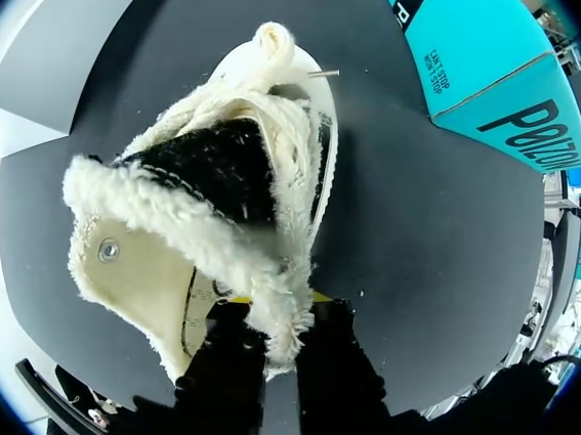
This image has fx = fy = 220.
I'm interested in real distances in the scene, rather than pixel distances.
How far is the spot at (429,314) located from the spot at (456,206)?
=> 0.112 m
From the camera's point of view, is the spot at (421,264) more than 0.3 m away? Reply YES or NO.
=> NO
I want to know how far the spot at (456,206) is from the camera.
=> 0.169 m
Has the spot at (234,38) got more than 0.1 m of space between it and the camera? Reply YES or NO.
=> YES
I'd like the distance from the camera to the spot at (405,137).
=> 0.163 m
What is the distance between the camera and the spot at (410,114)?
=> 0.163 m
From the camera, how far is the spot at (429,314)?
=> 0.171 m
